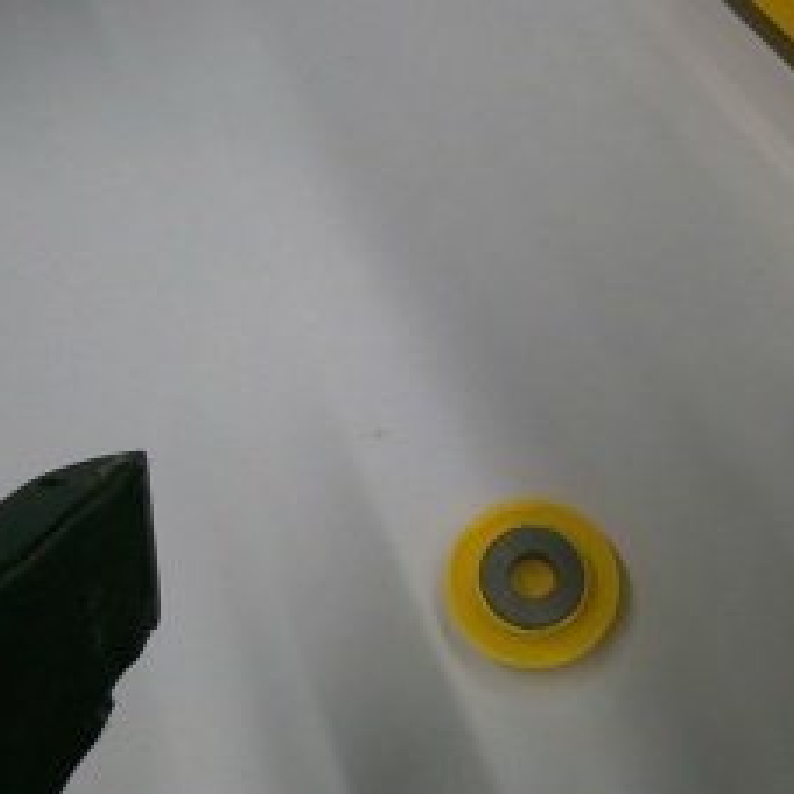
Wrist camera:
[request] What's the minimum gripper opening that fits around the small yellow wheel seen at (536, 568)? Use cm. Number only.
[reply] 3
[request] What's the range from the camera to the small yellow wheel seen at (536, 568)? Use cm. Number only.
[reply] 13
